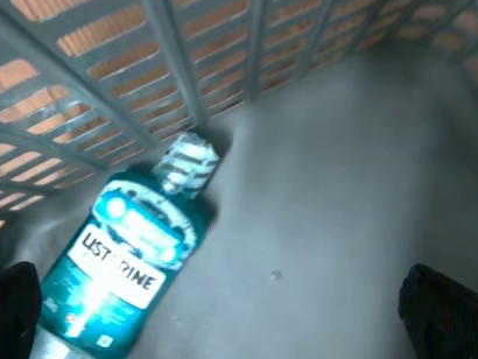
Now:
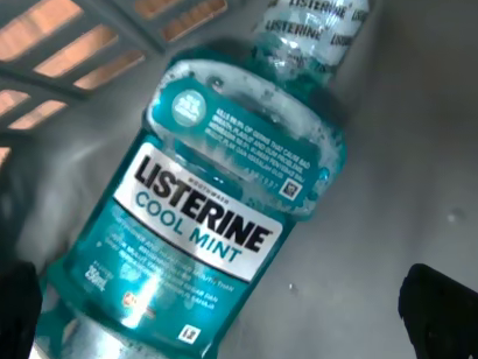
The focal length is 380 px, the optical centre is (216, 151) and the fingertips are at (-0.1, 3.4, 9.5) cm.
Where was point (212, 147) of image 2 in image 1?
[127, 229]
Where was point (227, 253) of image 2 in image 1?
[131, 291]
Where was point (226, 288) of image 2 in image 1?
[129, 312]
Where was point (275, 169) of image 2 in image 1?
[160, 243]
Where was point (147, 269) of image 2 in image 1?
[83, 299]
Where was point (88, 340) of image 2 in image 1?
[42, 343]
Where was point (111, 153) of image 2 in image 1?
[68, 228]
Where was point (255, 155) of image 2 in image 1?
[150, 235]
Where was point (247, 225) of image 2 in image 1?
[143, 275]
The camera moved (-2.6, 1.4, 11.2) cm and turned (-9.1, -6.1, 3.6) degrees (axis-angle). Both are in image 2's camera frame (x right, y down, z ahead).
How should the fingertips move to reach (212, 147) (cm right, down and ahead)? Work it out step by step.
Match in image 1: (127, 229)
Lens distortion: small
With the camera's turn undone = (127, 229) rotated by (9.1, 6.1, -3.6) degrees = (173, 171)
Parallax in x = 173 − 212 = -39 px
Pixels from centre = 173 − 216 = -43 px
Depth = (focal length × move right − pixels from centre × move ahead) ÷ parallax = (380 × (-2.6) − (-43) × 11.2) ÷ (-39) = (-988 − (-481.6)) ÷ (-39) = -506.4 ÷ (-39) = 13.0 cm
Right of the camera = (x − centre x) × depth ÷ focal length = (212 − 216) × 13.0 ÷ 380 = -0.1 cm
Down from the camera = (y − centre y) × depth ÷ focal length = (147 − 151) × 13.0 ÷ 380 = -0.1 cm
Offset = (right, down, depth) − fingertips = (-0.1, -0.1, 13.0) − (-0.1, 3.4, 9.5) = (0.0, -3.5, 3.5) cm
Is that point where the fingertips would close? no
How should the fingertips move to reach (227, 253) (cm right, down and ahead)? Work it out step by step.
Match in image 1: (131, 291)
Lens distortion: small
With the camera's turn undone = (131, 291) rotated by (9.1, 6.1, -3.6) degrees = (182, 227)
Parallax in x = 182 − 227 = -45 px
Pixels from centre = 182 − 216 = -34 px
Depth = (focal length × move right − pixels from centre × move ahead) ÷ parallax = (380 × (-2.6) − (-34) × 11.2) ÷ (-45) = (-988 − (-380.8)) ÷ (-45) = -607.2 ÷ (-45) = 13.5 cm
Right of the camera = (x − centre x) × depth ÷ focal length = (227 − 216) × 13.5 ÷ 380 = 0.4 cm
Down from the camera = (y − centre y) × depth ÷ focal length = (253 − 151) × 13.5 ÷ 380 = 3.6 cm
Offset = (right, down, depth) − fingertips = (0.4, 3.6, 13.5) − (-0.1, 3.4, 9.5) = (0.5, 0.2, 4.0) cm
Is that point where the fingertips would close? no
